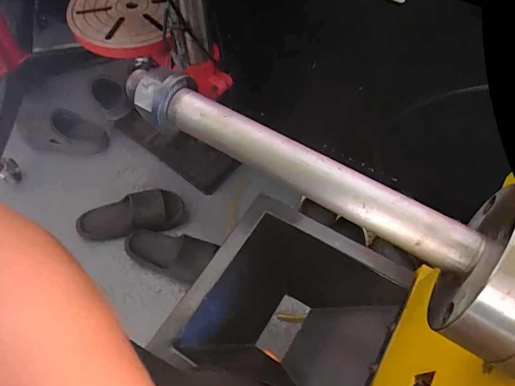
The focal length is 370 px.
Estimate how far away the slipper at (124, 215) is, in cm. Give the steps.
Opposite edges: (75, 224), (185, 205)
Real size parallel to the image plane ~ 29.0 cm
Size in the image = sqrt((185 - 75)**2 + (224 - 205)**2) = 112 px
Depth = focal length * real size / size in the image = 370 * 29.0 / 112 = 95.8 cm
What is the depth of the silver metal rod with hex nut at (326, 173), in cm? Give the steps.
Opposite edges: (128, 81), (480, 257)
Real size parallel to the image plane ~ 24.4 cm
Size in the image = sqrt((480 - 128)**2 + (257 - 81)**2) = 394 px
Depth = focal length * real size / size in the image = 370 * 24.4 / 394 = 22.9 cm
